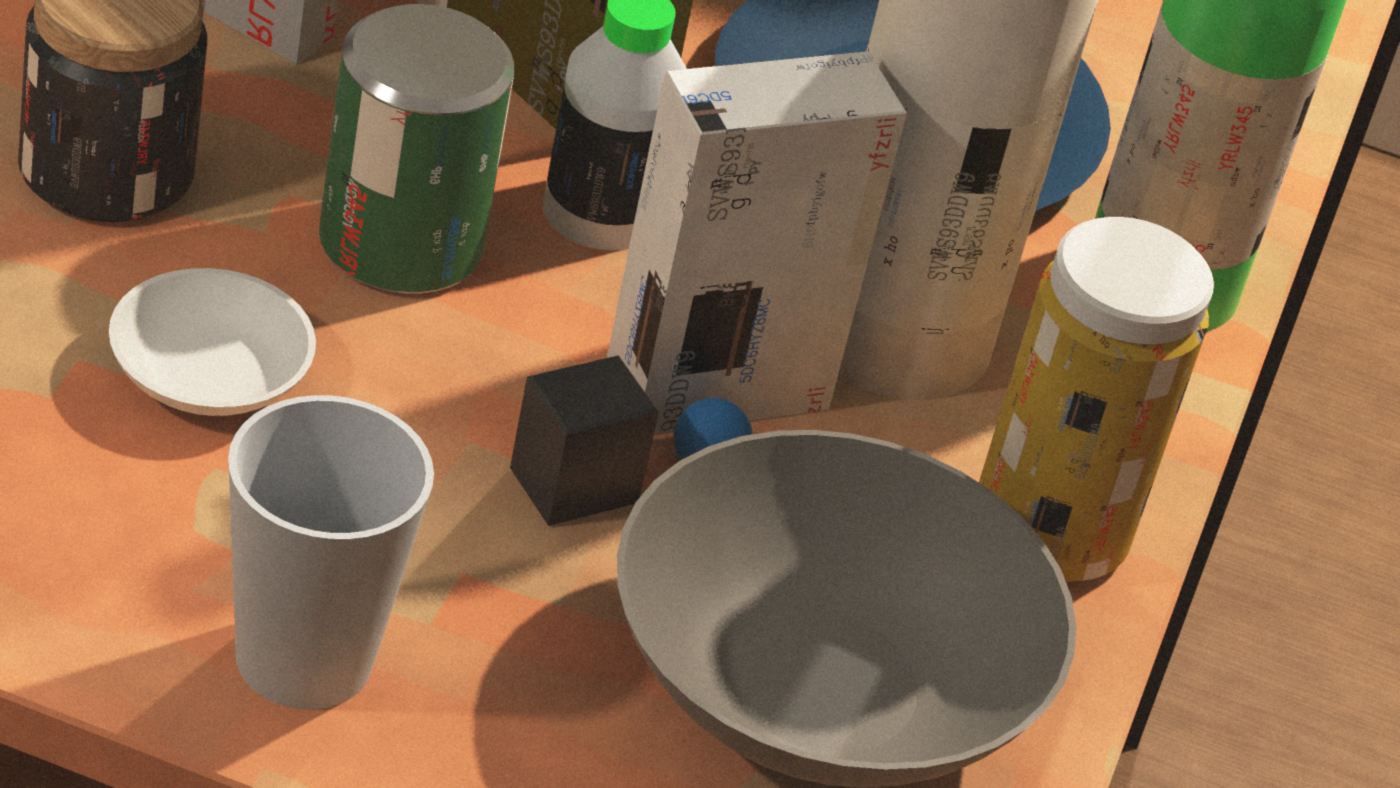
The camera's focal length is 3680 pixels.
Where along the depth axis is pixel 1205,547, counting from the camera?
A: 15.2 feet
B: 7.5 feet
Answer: B
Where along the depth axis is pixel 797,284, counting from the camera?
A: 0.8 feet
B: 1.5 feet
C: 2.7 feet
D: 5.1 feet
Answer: D
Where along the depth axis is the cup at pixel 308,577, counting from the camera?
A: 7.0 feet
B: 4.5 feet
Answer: B
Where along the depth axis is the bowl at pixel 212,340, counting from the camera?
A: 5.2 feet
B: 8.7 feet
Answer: A
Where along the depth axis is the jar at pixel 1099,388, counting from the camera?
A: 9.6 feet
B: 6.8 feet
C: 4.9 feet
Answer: C
